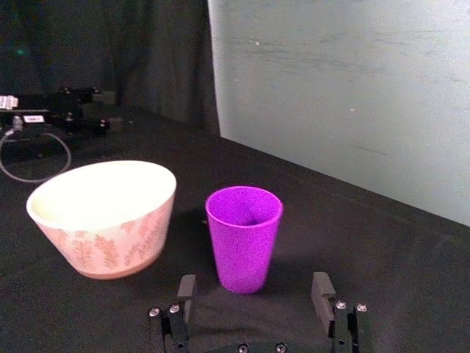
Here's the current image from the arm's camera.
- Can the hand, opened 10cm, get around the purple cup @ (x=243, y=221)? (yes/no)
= Yes
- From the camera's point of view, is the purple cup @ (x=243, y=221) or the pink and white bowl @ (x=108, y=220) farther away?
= pink and white bowl
